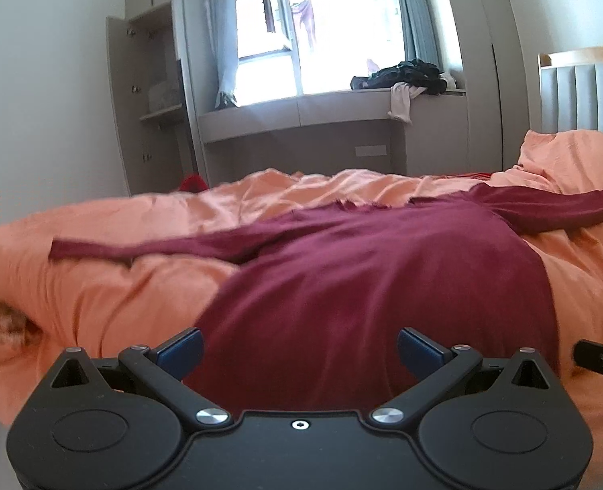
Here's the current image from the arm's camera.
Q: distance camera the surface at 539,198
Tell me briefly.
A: About 43.5 cm from the camera.
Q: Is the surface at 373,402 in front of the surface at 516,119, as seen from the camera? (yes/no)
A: Yes.
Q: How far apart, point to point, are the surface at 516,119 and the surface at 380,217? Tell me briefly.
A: Roughly 194.2 cm.
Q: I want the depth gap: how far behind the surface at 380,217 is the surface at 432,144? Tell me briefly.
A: Something like 125.5 cm.
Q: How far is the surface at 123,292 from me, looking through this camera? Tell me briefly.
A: 32.3 cm, roughly.
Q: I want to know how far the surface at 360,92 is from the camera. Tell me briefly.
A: It's roughly 169.6 cm from the lens.
